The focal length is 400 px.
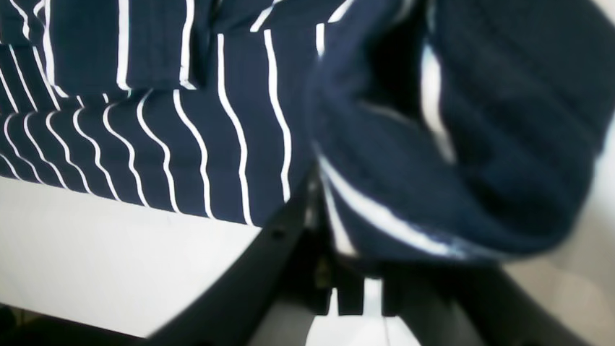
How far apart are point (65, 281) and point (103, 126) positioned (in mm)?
178

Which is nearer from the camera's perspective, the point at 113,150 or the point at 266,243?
the point at 266,243

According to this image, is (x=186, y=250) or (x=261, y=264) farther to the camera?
(x=186, y=250)

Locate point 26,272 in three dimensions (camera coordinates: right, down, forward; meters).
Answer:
(-0.260, 0.095, 0.404)

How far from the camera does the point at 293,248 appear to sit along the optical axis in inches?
3.15

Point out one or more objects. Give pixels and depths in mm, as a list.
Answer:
- t-shirt [191, 126]: 222 mm

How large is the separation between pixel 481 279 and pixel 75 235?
0.34m

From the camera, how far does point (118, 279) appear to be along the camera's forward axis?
31.8 cm

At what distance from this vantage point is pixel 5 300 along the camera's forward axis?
45.4cm

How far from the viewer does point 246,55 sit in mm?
189

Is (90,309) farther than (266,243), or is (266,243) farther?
(90,309)

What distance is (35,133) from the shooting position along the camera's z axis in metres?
0.31

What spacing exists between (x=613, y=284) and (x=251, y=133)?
0.551 ft

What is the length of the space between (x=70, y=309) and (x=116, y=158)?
192 millimetres

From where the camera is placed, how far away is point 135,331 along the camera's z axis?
326 millimetres

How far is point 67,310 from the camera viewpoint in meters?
0.38

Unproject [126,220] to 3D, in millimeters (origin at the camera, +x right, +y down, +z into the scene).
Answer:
(-122, 34, 291)

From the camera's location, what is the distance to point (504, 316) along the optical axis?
0.196 ft
